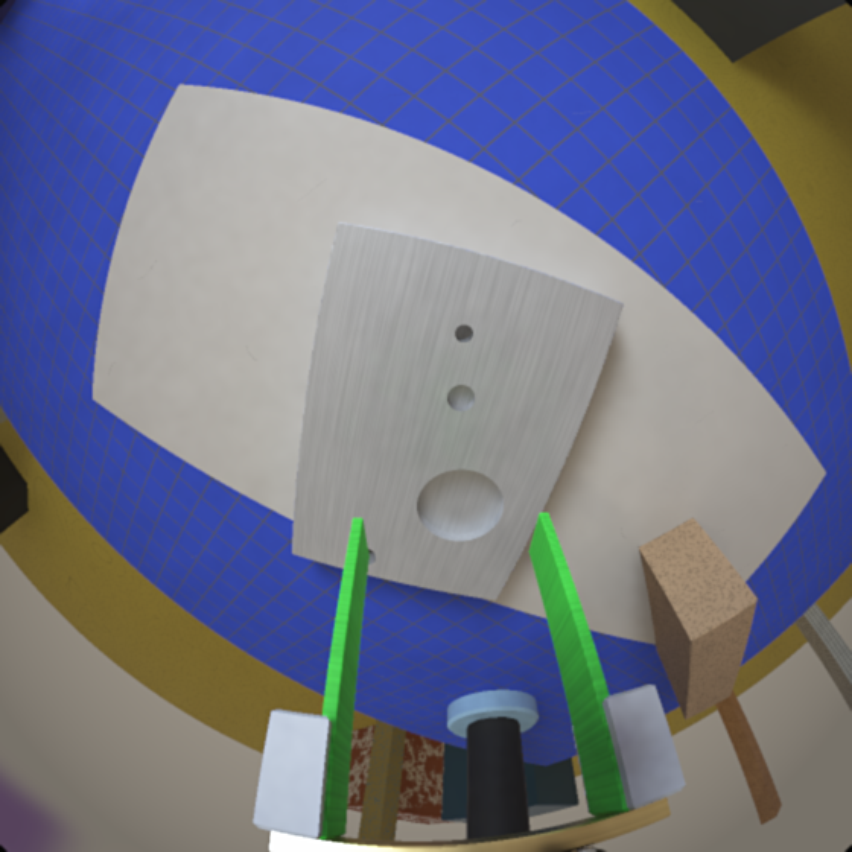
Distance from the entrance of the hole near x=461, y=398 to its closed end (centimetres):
0.6
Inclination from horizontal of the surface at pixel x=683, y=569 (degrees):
90
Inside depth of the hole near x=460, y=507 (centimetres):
0.6
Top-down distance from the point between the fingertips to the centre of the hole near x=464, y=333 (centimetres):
6.4
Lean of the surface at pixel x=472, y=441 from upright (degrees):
90
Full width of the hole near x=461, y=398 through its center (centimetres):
1.2
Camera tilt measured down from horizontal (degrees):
68
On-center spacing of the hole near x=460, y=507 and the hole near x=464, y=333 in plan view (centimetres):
8.4
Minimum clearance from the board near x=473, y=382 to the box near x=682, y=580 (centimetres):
8.6
